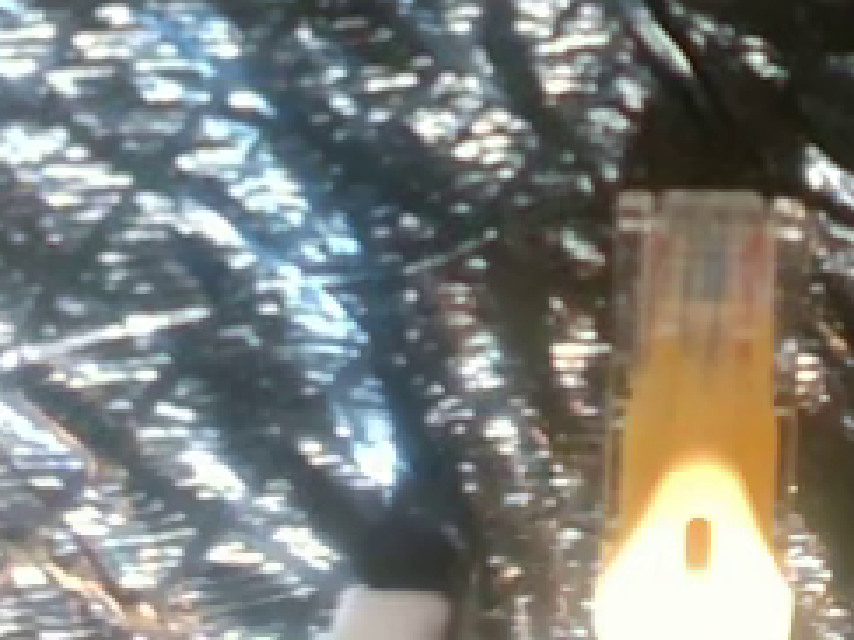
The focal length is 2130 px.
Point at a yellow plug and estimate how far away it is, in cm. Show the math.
Location: (698, 603)
Edges: (596, 611), (789, 612)
Apparent span = √((789 - 596)² + (612 - 611)²) = 193 px
True span ≈ 1.2 cm
Depth = focal length × true span / apparent span = 2130 × 1.2 / 193 = 13.2 cm
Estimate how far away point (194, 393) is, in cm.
13.4
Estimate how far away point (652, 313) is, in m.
0.132
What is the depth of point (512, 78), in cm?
12.9
